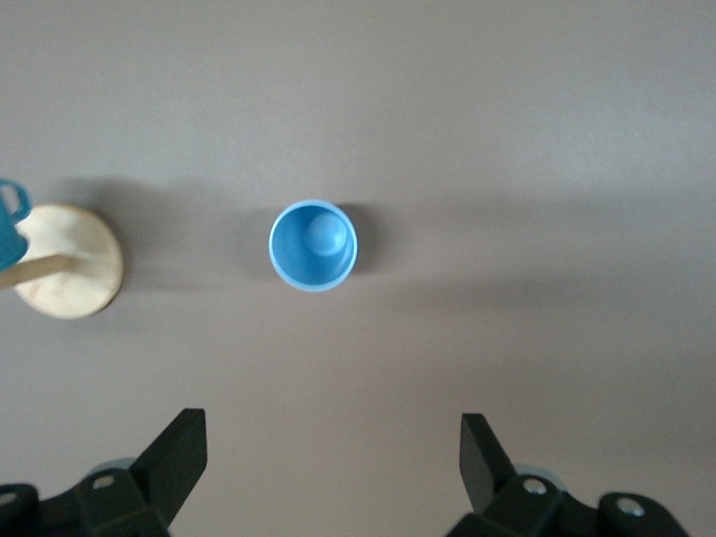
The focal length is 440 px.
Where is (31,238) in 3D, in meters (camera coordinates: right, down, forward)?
(-0.363, -0.038, 0.473)

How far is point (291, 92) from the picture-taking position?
45.3 cm

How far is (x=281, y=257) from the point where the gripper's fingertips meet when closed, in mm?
253

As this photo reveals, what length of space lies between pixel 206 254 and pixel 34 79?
252mm

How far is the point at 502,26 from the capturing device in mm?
436

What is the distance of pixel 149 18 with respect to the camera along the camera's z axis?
1.445 feet

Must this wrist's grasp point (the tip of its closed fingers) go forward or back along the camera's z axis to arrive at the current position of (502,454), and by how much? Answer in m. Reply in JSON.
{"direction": "back", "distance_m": 0.043}

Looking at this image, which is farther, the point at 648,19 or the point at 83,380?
the point at 83,380

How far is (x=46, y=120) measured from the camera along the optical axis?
1.517 feet

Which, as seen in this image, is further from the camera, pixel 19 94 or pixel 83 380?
pixel 83 380

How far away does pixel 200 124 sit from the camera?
0.46m

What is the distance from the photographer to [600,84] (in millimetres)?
446

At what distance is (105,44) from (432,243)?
40.2 cm

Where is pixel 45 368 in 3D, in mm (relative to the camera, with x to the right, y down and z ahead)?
(-384, 116, 522)

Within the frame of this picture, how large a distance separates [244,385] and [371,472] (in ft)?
0.64

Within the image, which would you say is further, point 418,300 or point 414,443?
point 414,443

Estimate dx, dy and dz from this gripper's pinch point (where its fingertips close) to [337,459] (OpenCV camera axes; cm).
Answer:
(-2.0, 17.0, 37.5)

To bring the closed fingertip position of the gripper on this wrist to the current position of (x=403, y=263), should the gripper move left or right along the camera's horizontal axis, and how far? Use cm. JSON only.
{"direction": "right", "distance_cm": 5.7}

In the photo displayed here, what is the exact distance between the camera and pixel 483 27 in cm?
43.7

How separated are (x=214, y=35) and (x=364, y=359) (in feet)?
1.27

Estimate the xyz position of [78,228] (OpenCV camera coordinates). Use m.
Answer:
(-0.312, -0.049, 0.474)

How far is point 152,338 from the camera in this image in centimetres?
51.1

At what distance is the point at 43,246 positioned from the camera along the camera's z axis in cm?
47.6

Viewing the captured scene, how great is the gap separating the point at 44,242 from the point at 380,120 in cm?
39.3

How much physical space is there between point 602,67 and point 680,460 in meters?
0.47
